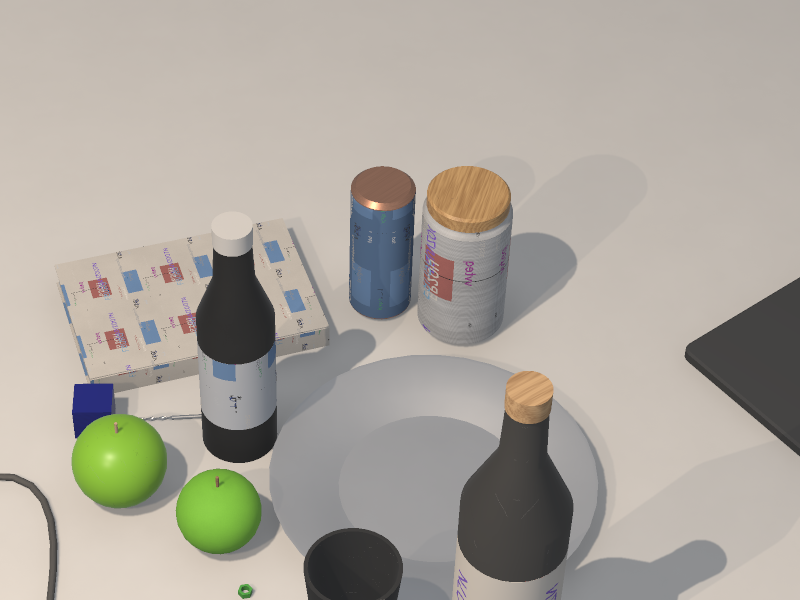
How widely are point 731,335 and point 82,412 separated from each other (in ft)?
1.786

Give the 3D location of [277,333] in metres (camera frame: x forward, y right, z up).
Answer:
(1.705, -0.102, -0.028)

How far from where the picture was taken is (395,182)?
5.493 feet

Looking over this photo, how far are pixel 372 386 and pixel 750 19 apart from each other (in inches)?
25.22

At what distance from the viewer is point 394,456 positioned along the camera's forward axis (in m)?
1.639

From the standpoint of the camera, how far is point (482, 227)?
1636 millimetres

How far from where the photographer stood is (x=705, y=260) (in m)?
1.814

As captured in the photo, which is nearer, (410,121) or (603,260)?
(603,260)

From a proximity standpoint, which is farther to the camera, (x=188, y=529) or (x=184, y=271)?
(x=184, y=271)

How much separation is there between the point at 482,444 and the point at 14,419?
0.378m

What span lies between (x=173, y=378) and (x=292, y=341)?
103 millimetres

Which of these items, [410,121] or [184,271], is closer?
[184,271]

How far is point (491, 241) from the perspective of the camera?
164.8 centimetres

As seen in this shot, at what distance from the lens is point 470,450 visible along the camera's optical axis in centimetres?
164.6

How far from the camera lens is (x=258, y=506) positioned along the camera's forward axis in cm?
155.3

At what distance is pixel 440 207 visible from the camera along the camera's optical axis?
1.639 meters

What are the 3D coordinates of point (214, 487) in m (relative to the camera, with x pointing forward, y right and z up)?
(1.540, -0.139, -0.140)
